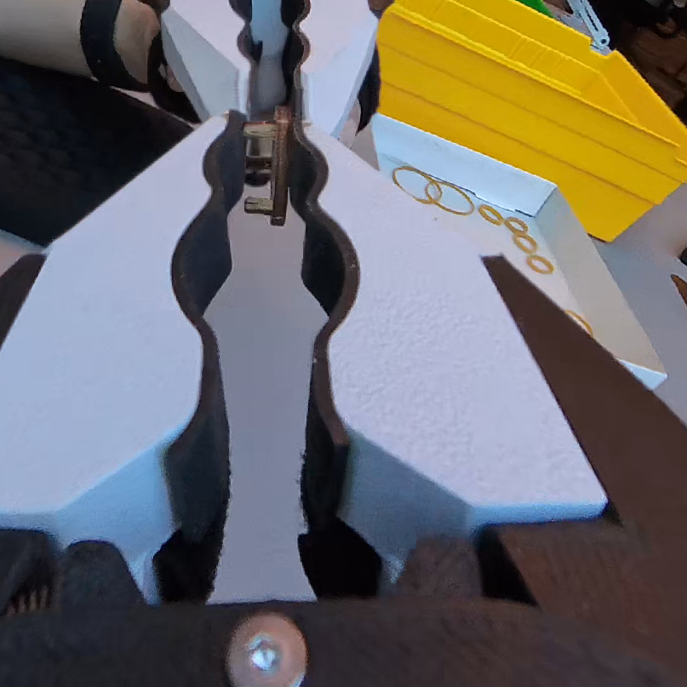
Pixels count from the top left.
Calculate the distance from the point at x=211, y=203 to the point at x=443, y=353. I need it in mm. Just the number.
43
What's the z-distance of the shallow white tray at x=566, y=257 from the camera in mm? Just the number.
516
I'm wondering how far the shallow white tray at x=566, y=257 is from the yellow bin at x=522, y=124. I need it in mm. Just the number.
102
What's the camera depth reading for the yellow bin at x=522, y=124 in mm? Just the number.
501
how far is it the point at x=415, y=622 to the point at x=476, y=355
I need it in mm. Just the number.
33
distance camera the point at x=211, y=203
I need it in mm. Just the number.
103
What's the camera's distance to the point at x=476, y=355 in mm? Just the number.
84
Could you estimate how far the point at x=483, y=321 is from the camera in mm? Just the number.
89
